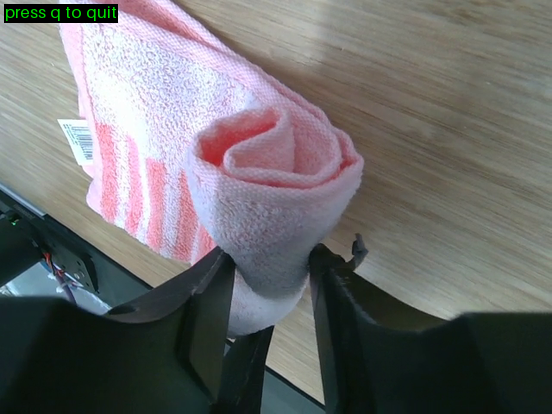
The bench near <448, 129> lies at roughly 105 millimeters from the camera.
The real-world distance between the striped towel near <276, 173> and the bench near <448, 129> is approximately 56 millimeters.
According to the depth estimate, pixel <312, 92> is 122 millimeters from the camera.
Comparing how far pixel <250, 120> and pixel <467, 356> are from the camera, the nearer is pixel <467, 356>.
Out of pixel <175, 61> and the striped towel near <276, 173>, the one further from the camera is pixel <175, 61>.
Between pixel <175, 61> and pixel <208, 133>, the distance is 41 millimeters.
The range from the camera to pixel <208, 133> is 112 millimeters.
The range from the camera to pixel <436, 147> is 110 millimeters.
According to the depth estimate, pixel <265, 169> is 106 millimeters from the camera.
